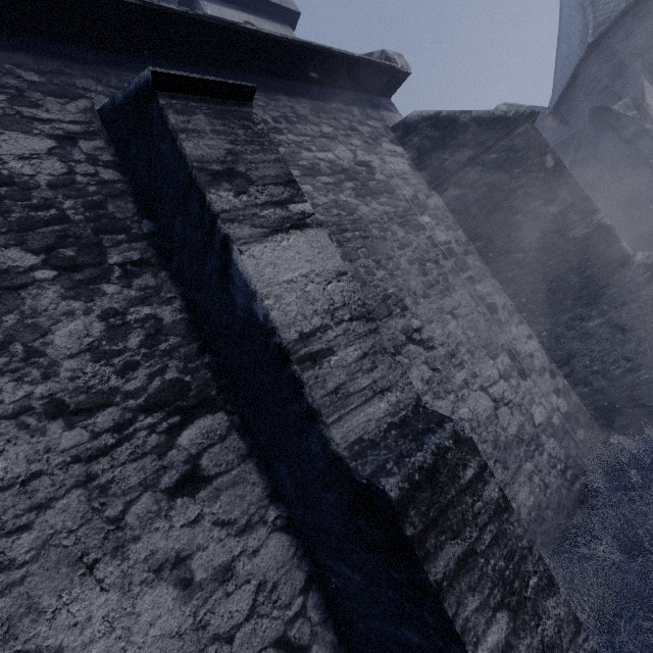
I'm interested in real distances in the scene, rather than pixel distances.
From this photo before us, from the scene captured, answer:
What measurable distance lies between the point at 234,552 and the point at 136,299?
1853 mm

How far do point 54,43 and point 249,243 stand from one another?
3361 mm

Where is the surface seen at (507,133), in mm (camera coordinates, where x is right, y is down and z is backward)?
(2706, -2889, -4879)

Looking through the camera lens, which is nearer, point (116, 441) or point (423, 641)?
point (423, 641)

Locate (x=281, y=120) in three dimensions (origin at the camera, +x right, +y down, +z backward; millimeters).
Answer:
(-584, -2644, -4199)

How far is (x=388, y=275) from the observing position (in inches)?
152

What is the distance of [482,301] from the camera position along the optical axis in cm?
457

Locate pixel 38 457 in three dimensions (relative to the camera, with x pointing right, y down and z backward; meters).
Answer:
(-1.60, 0.73, -1.81)

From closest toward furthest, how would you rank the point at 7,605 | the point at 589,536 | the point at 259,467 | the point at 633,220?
the point at 7,605 < the point at 259,467 < the point at 589,536 < the point at 633,220

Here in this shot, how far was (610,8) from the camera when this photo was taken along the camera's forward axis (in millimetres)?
8812

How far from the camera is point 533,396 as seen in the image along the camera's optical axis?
4.17 metres

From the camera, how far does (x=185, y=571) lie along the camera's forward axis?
1.89 m

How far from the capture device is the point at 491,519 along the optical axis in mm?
1510

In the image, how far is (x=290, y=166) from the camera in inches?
153

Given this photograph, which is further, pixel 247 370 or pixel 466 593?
pixel 247 370

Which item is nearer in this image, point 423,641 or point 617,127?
point 423,641

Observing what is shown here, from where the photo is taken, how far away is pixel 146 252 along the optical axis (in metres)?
2.61

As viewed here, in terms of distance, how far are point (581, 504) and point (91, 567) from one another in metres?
4.65

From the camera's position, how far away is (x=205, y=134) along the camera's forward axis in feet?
6.37

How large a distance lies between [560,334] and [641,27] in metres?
9.80

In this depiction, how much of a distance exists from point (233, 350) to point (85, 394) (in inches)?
36.6

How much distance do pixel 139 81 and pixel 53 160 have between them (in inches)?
46.5

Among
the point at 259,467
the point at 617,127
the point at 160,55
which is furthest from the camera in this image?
the point at 617,127
